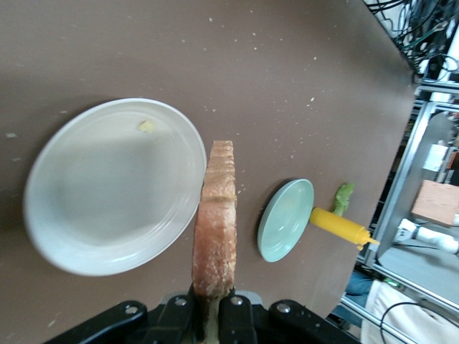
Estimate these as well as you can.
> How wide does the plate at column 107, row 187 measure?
19.7cm.
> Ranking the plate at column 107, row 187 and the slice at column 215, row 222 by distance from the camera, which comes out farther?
The plate.
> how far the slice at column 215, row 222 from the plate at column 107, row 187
21.3cm.
